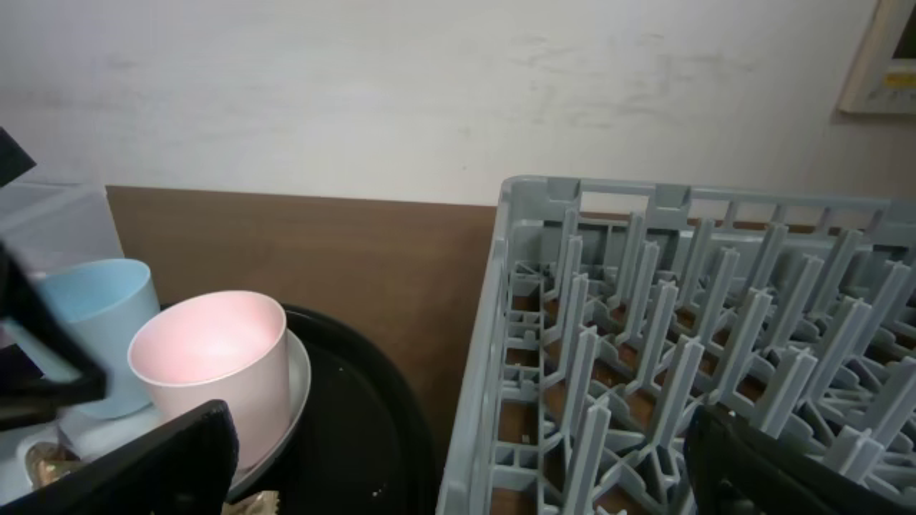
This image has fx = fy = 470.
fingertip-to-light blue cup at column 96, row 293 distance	32 centimetres
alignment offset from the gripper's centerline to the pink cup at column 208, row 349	left 15 centimetres and down 9 centimetres
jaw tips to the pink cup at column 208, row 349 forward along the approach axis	15 centimetres
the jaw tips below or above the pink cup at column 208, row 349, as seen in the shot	below
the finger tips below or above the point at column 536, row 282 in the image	below
